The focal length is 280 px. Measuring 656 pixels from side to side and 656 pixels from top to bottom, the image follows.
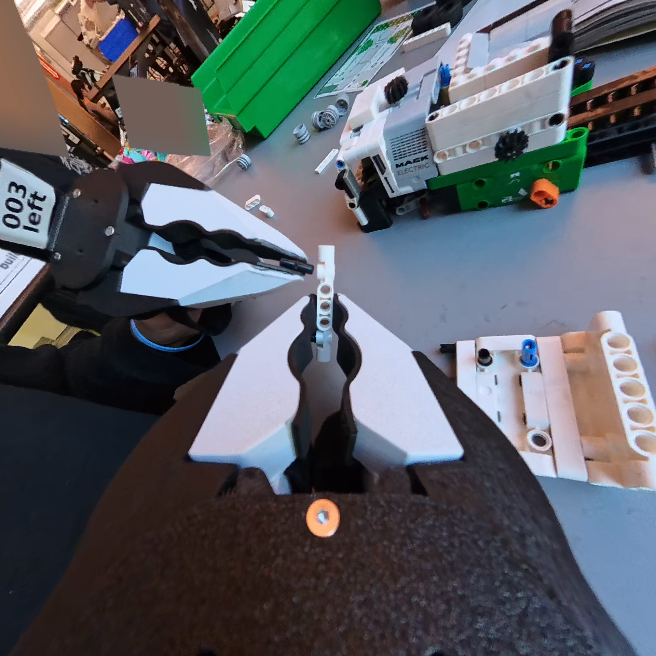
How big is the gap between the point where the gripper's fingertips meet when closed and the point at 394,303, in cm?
5.0

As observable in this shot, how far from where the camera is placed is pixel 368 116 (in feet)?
0.54

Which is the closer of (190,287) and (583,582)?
(583,582)

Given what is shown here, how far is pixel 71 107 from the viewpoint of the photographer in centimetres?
273.6

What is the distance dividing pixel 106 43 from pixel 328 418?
2.98 metres

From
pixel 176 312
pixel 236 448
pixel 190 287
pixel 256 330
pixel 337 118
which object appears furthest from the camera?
pixel 337 118

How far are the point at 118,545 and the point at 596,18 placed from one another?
1.072 ft

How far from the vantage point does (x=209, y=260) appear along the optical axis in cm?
13.6

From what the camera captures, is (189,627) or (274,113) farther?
(274,113)

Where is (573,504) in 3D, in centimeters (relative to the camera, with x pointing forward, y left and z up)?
(9.8, -8.8, -6.3)

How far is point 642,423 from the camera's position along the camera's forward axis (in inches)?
3.31

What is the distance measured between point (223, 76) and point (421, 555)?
1.712ft

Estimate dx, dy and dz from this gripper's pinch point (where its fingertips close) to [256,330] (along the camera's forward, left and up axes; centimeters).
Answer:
(8.7, 6.2, -1.7)

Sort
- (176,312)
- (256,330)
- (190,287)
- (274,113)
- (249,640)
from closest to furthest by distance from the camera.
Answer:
(249,640)
(190,287)
(176,312)
(256,330)
(274,113)

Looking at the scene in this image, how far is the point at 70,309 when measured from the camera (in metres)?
1.03

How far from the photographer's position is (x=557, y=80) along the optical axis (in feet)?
0.36

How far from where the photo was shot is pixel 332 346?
187 millimetres

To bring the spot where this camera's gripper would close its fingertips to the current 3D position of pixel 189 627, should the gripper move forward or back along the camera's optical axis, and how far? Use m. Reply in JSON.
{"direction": "back", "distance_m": 0.114}

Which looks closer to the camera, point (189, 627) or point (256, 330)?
point (189, 627)

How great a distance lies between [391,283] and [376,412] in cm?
12.6

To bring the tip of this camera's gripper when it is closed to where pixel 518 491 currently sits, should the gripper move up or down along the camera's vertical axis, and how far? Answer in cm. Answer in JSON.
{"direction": "down", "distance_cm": 4.9}

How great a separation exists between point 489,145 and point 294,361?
14.5cm

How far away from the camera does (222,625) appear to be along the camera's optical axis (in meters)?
0.04

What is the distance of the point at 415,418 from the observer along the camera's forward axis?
0.07 m

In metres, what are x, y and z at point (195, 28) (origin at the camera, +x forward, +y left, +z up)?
(1.011, 0.488, 1.102)

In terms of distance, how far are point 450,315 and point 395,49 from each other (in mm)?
390

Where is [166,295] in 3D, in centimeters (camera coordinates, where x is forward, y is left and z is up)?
(14.1, 8.3, 1.7)
